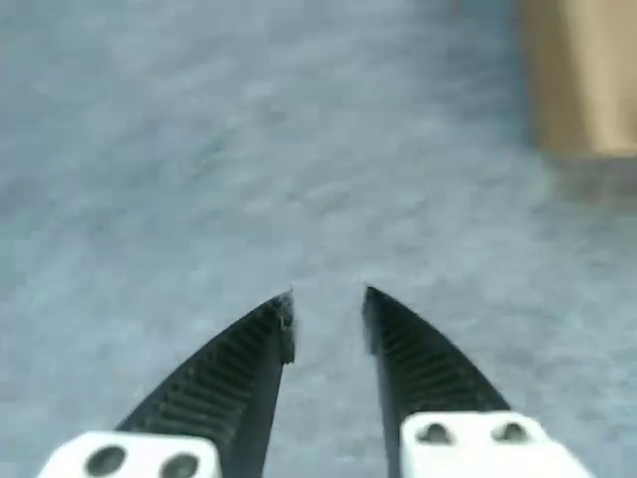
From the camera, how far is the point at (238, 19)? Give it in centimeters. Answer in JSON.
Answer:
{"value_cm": 15.0}
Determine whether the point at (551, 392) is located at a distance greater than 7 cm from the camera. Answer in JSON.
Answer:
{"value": true}
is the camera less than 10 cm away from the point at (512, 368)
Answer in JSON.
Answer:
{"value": false}
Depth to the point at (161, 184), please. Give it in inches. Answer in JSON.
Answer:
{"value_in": 6.5}
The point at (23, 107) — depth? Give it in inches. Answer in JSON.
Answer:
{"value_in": 6.5}
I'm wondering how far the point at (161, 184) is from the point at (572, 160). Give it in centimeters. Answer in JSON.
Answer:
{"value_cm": 14.3}
